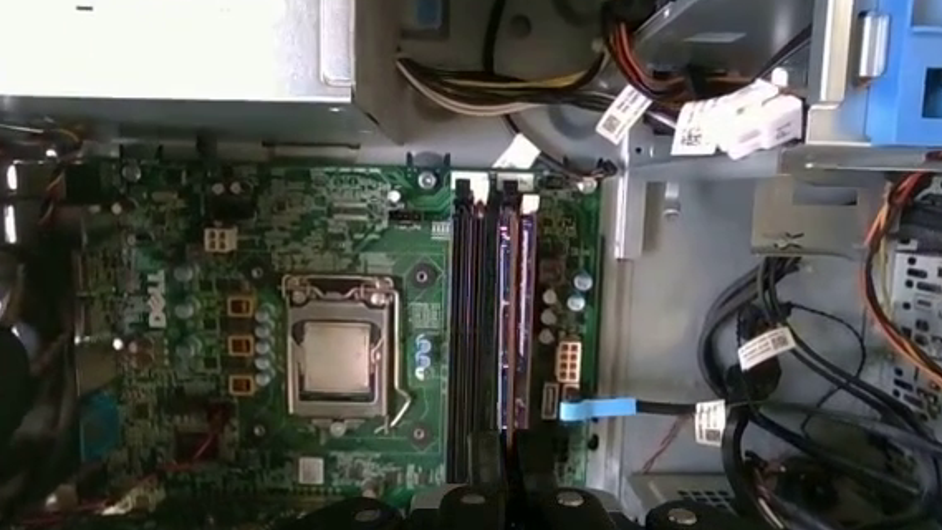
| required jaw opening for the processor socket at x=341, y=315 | 49 millimeters. |
